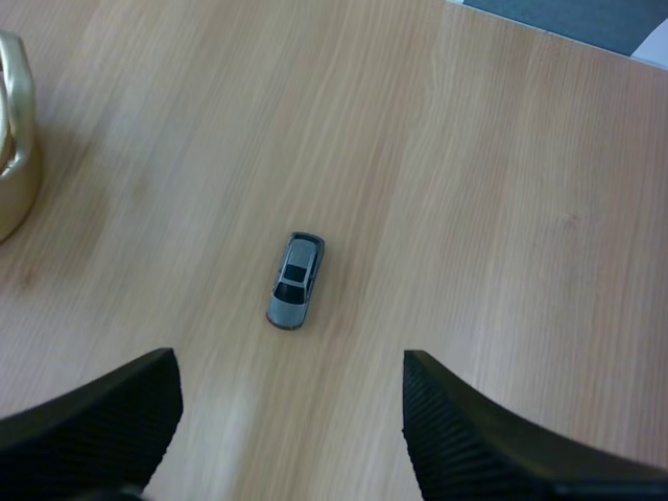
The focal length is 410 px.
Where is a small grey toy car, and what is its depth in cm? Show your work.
Position in the image: (305, 249)
Endpoints: (281, 328), (309, 234)
Size in the image = sqrt((309 - 281)^2 + (328 - 234)^2) = 98 px
True size ≈ 6.7 cm
Distance from the camera = focal length * true size / size in the image = 410 * 6.7 / 98 = 28.0 cm
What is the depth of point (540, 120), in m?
0.336
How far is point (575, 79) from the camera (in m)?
0.346
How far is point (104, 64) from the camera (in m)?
0.313
